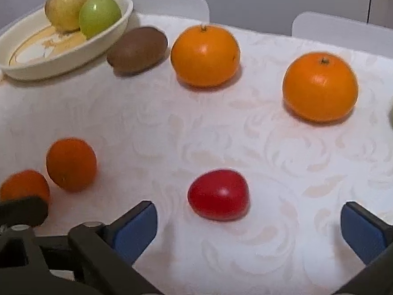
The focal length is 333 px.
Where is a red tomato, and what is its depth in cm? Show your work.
Position in the image: (218, 194)
Endpoints: (187, 195), (249, 195)
Size in the image = 249 - 187 = 62 px
Physical size: about 3.7 cm
Depth = focal length * physical size / size in the image = 333 * 3.7 / 62 = 19.9 cm
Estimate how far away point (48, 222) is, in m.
0.195
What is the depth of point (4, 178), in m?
0.224
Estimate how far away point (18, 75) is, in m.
0.301
